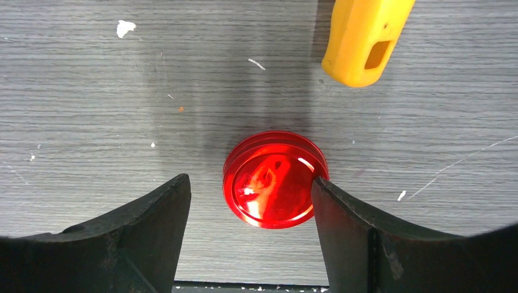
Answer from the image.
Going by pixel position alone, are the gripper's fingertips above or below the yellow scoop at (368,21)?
below
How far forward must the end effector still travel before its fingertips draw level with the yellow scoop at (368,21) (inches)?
about 0.6 inches
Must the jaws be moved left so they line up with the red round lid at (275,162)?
nope
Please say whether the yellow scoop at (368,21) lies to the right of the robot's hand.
yep
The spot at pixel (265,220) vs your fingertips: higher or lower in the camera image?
lower
